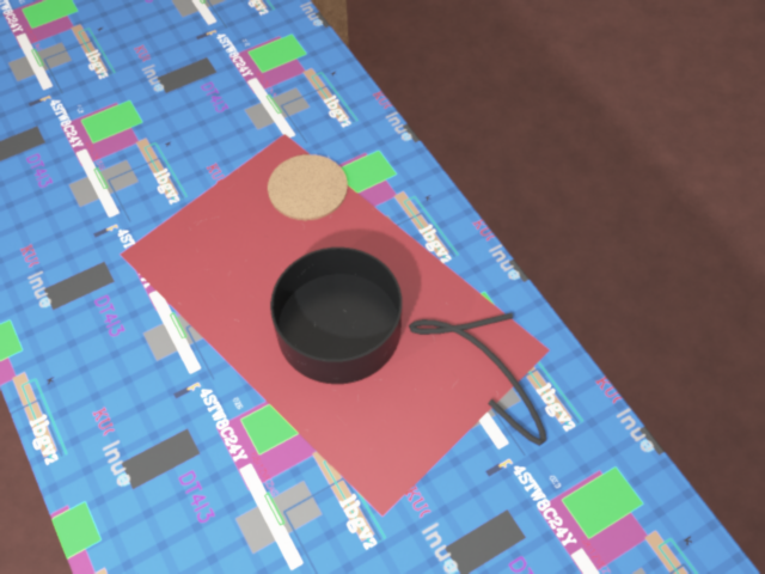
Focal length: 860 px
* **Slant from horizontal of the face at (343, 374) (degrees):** 89°
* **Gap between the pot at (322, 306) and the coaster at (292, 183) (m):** 0.071 m
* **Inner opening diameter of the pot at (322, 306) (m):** 0.119 m
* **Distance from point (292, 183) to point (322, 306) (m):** 0.158 m
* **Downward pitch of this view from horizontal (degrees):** 59°
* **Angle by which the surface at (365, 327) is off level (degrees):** 0°
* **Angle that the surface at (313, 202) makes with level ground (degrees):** 0°
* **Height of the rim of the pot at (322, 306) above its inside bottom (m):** 0.046 m
